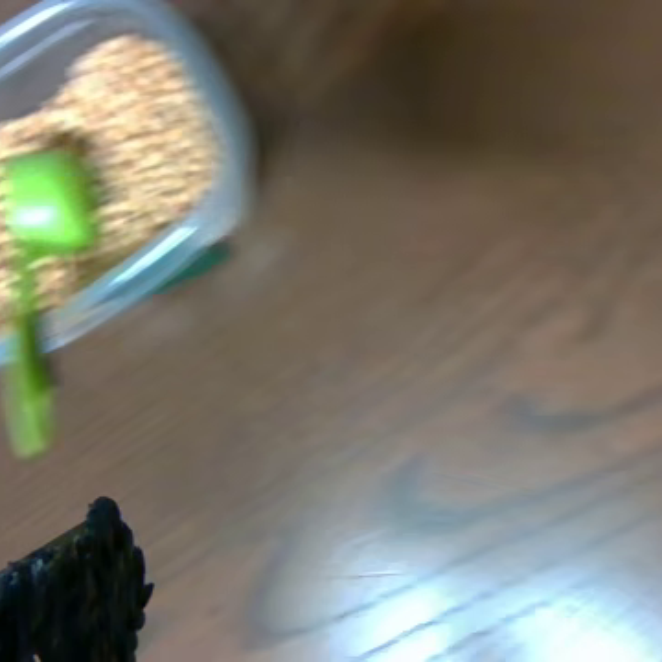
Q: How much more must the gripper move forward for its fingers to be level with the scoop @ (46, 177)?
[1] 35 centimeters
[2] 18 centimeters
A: [2] 18 centimeters
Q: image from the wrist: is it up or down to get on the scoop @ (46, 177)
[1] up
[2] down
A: [1] up
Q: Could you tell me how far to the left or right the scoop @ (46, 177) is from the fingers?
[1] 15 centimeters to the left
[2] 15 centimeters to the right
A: [1] 15 centimeters to the left
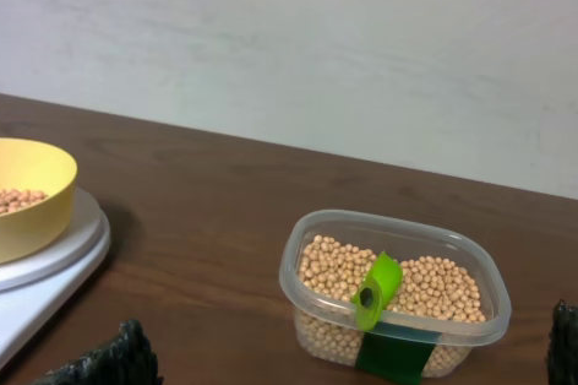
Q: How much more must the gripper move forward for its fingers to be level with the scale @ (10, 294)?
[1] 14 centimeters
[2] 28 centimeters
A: [1] 14 centimeters
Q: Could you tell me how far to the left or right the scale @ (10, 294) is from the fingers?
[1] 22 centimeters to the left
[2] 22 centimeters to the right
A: [1] 22 centimeters to the left
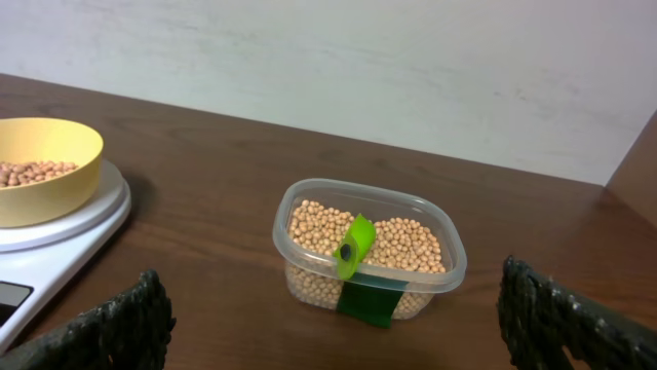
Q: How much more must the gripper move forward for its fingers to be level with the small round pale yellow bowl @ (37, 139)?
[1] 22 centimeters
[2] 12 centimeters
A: [1] 22 centimeters
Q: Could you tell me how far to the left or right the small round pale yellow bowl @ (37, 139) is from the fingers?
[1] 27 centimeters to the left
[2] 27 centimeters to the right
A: [1] 27 centimeters to the left
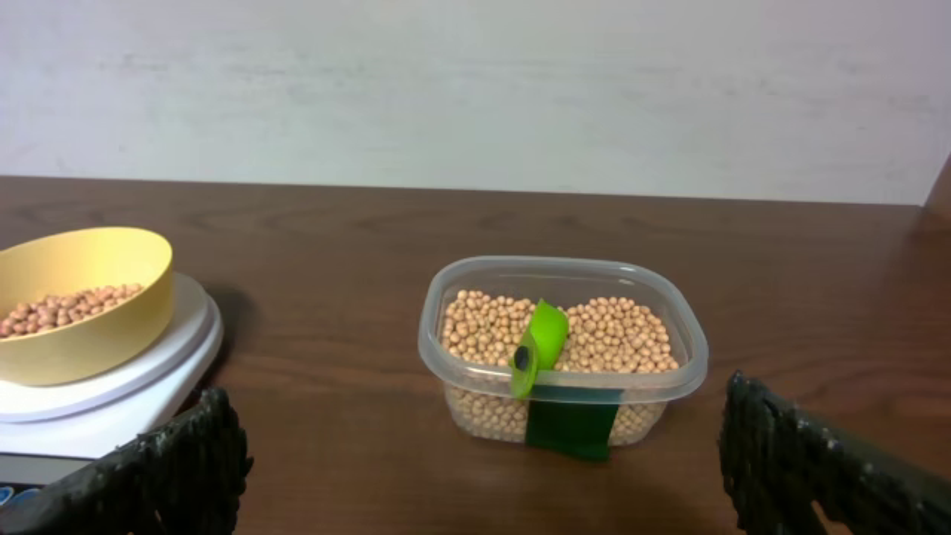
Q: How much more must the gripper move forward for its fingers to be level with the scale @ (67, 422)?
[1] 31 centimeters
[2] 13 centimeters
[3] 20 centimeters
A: [2] 13 centimeters
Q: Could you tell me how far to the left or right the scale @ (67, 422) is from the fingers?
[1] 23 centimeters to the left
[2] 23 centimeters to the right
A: [1] 23 centimeters to the left
